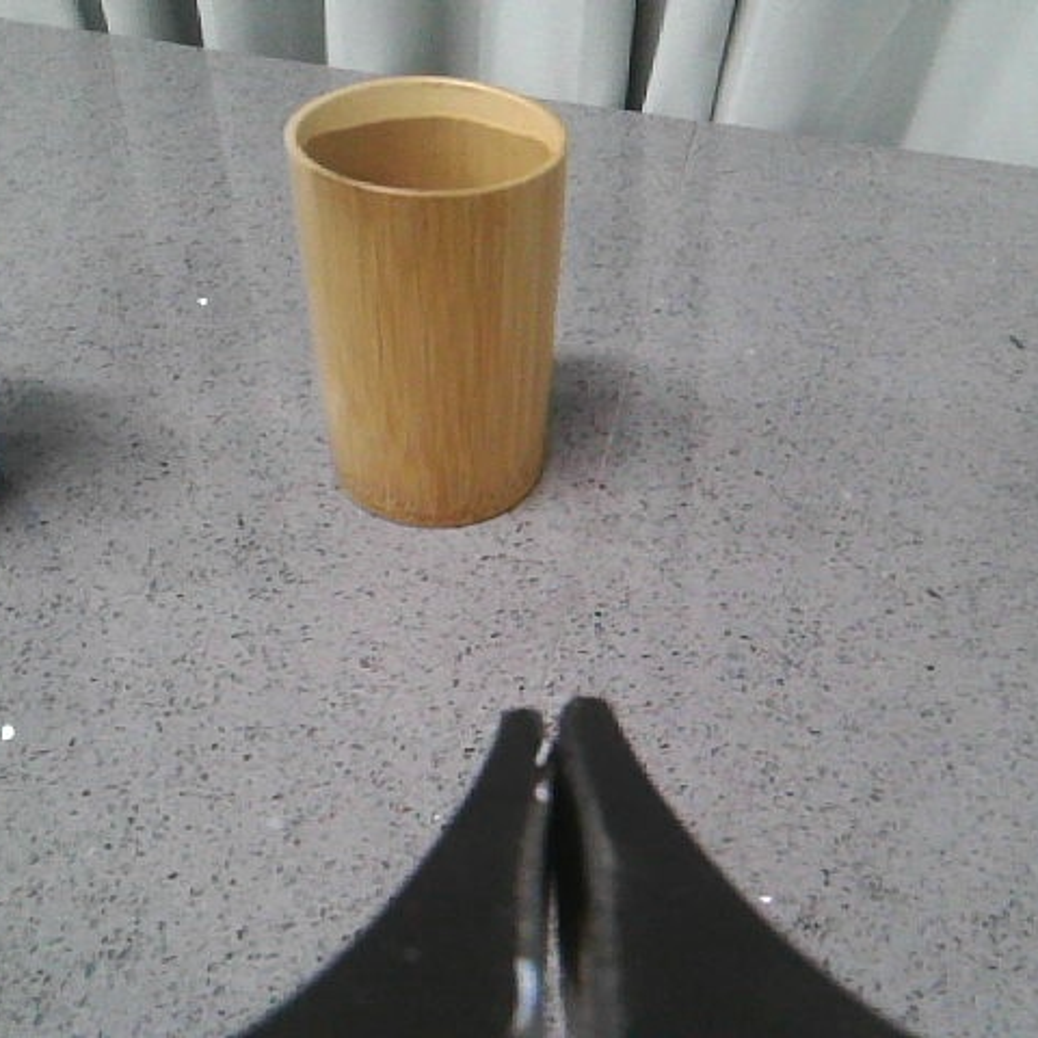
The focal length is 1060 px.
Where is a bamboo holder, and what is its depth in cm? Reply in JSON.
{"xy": [453, 249], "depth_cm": 29.8}
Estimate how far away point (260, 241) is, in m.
0.511
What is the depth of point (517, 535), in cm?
37.6
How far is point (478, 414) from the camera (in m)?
0.342
